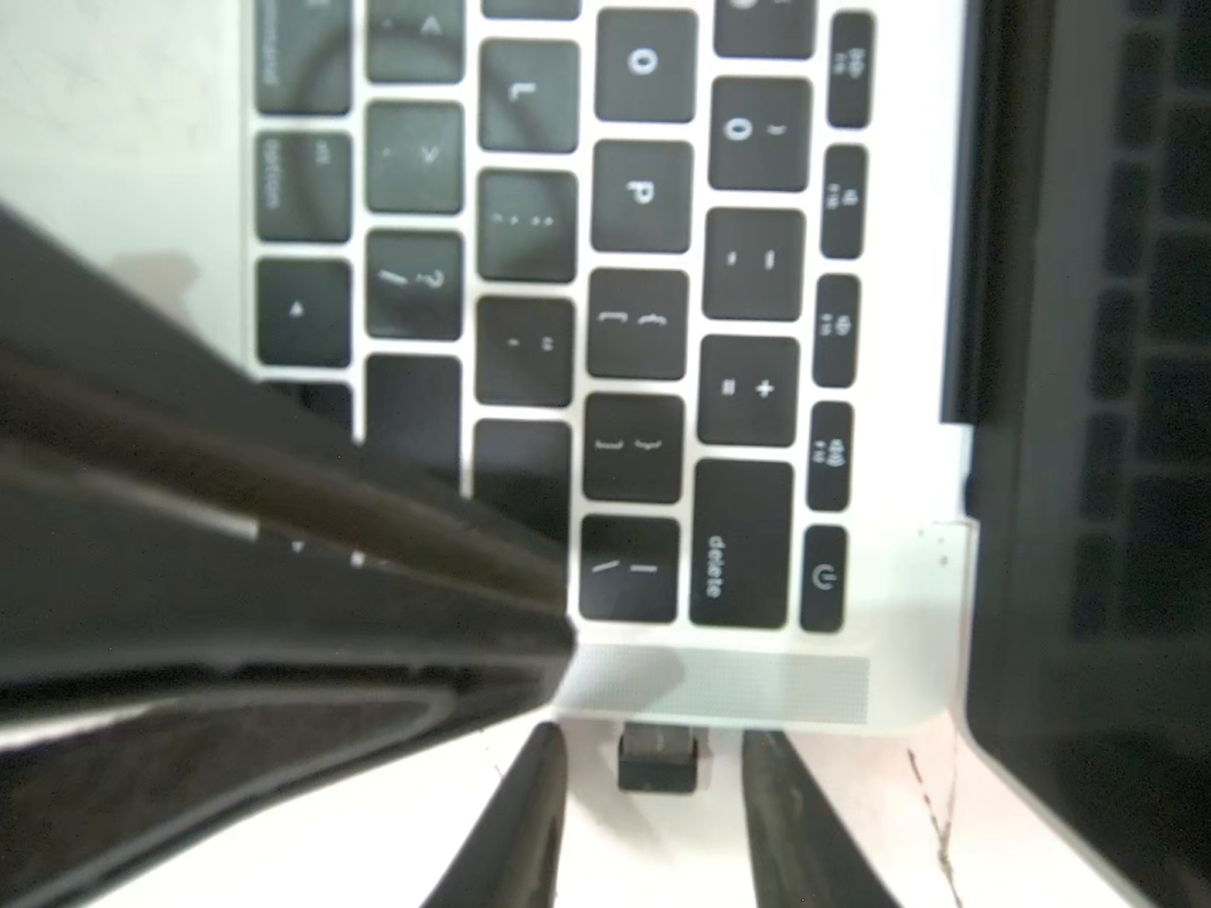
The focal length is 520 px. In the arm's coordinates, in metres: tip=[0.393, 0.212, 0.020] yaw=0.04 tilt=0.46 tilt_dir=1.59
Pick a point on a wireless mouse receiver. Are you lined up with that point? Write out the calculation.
Wireless mouse receiver: pixel (658, 758)
Spot straight below the gripper: (653, 750)
Error right in the image ≈ 0.001 m
Error up in the image ≈ 0.000 m
Image right, in the arm's axes = (cos(yaw), sin(yaw)) = (cos(0.04), sin(0.04)) = (0.999, 0.040)
Image up, in the arm's axes = (-sin(yaw), cos(yaw)) = (-0.040, 0.999)
Move = error right × image right + error up × image up = 0.001 × (0.999, 0.040) + 0.000 × (-0.040, 0.999) = (0.001, 0.000) m
New position = tip + move = (0.393, 0.212) + (0.001, 0.000) = (0.394, 0.212) m
Length of the move = √(0.001² + 0.000²) = 0.001 m
Lined up (within 0.02 m)? 0.001 < 0.02, so yes
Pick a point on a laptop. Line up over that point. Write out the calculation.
Laptop: pixel (910, 611)
Spot straight below the gripper: (653, 750)
Error right in the image ≈ 0.043 m
Error up in the image ≈ 0.026 m
Image right, in the arm's axes = (cos(yaw), sin(yaw)) = (cos(0.04), sin(0.04)) = (0.999, 0.040)
Image up, in the arm's axes = (-sin(yaw), cos(yaw)) = (-0.040, 0.999)
Move = error right × image right + error up × image up = 0.043 × (0.999, 0.040) + 0.026 × (-0.040, 0.999) = (0.042, 0.028) m
New position = tip + move = (0.393, 0.212) + (0.042, 0.028) = (0.435, 0.240) m
Length of the move = √(0.042² + 0.028²) = 0.050 m
Already lined up (within 0.02 m)? 0.050 ≥ 0.02, so no
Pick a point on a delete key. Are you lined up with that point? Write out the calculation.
Delete key: pixel (743, 545)
Spot straight below the gripper: (653, 750)
Error right in the image ≈ 0.014 m
Error up in the image ≈ 0.036 m
Image right, in the arm's axes = (cos(yaw), sin(yaw)) = (cos(0.04), sin(0.04)) = (0.999, 0.040)
Image up, in the arm's axes = (-sin(yaw), cos(yaw)) = (-0.040, 0.999)
Move = error right × image right + error up × image up = 0.014 × (0.999, 0.040) + 0.036 × (-0.040, 0.999) = (0.013, 0.037) m
New position = tip + move = (0.393, 0.212) + (0.013, 0.037) = (0.406, 0.249) m
Length of the move = √(0.013² + 0.037²) = 0.039 m
Lined up (within 0.02 m)? 0.039 ≥ 0.02, so no
